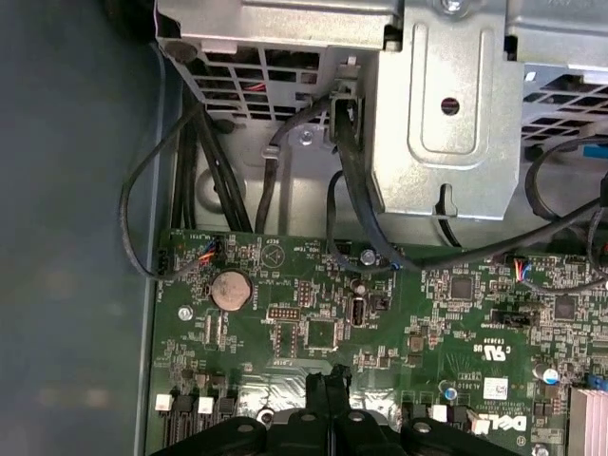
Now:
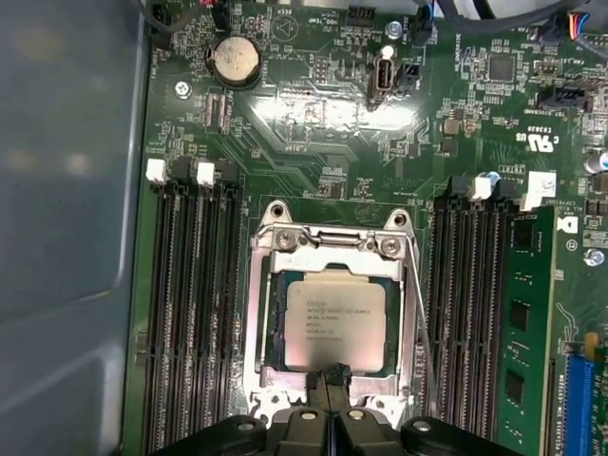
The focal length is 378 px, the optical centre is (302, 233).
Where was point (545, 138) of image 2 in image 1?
[499, 348]
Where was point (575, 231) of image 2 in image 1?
[523, 429]
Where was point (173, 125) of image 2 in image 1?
[177, 343]
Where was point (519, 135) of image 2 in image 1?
[476, 346]
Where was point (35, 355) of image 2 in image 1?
out of view
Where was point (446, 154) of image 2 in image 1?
[412, 365]
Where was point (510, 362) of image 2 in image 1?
out of view
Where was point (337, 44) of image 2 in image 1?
[318, 269]
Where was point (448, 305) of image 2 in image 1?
out of view
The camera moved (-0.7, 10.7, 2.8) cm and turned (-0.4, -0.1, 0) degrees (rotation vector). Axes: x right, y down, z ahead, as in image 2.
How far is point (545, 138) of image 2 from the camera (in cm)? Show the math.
Same point in image 1: (499, 348)
Lens distortion: small
With the camera's turn undone = (499, 348) rotated by (0.4, 0.1, 0) degrees = (499, 345)
Parallax in y = 345 − 138 = 207 px
Pixels from centre = 345 − 233 = 112 px
Depth = (focal length × move down − pixels from centre × move ahead) ÷ parallax = (378 × 10.7 − 112 × 2.8) ÷ 207 = (4044.6 − 313.6) ÷ 207 = 3731 ÷ 207 = 18.0 cm
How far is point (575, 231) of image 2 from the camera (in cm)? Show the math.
Same point in image 1: (523, 429)
Lens distortion: small
With the camera's turn undone = (523, 429) rotated by (0.4, 0.1, 0) degrees = (523, 426)
Parallax in y = 426 − 231 = 195 px
Pixels from centre = 426 − 233 = 193 px
Depth = (focal length × move down − pixels from centre × move ahead) ÷ parallax = (378 × 10.7 − 193 × 2.8) ÷ 195 = (4044.6 − 540.4) ÷ 195 = 3504.2 ÷ 195 = 18.0 cm
